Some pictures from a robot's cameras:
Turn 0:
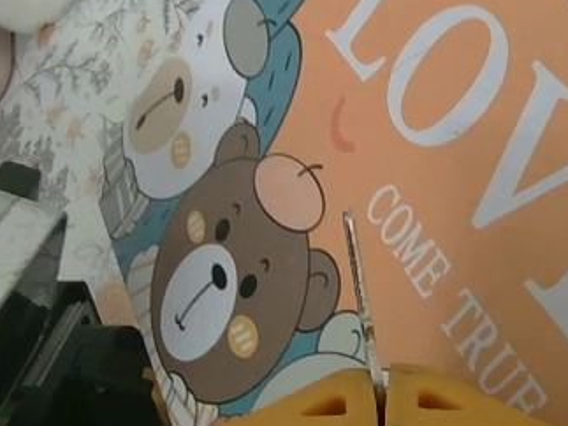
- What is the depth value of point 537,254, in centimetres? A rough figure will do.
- approx. 10 cm
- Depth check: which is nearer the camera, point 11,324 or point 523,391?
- point 523,391
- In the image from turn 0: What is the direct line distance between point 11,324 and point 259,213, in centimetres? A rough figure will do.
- approx. 5 cm
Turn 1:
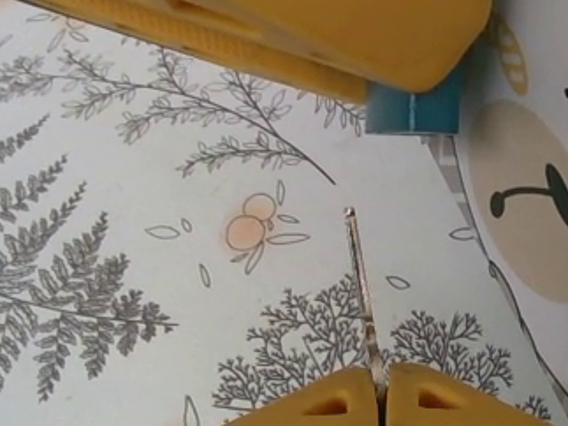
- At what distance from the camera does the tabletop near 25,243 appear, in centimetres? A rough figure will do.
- approx. 19 cm
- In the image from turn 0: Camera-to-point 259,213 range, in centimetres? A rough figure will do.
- approx. 15 cm
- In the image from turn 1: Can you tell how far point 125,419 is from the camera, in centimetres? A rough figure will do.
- approx. 16 cm
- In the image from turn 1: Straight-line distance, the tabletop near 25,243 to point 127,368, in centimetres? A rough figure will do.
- approx. 5 cm
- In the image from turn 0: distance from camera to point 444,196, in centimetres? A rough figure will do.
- approx. 11 cm
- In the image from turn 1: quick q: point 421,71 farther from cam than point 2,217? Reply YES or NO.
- NO
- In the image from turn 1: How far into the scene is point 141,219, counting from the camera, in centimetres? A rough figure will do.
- approx. 19 cm
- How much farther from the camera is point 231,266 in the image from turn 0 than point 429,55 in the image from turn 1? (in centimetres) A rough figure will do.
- 7 cm
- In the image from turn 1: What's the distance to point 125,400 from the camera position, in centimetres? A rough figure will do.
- approx. 17 cm
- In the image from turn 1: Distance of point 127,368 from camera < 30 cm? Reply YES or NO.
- YES
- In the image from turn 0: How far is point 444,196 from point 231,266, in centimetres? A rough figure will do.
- approx. 6 cm
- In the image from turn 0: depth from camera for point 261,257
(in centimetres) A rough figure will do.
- approx. 15 cm
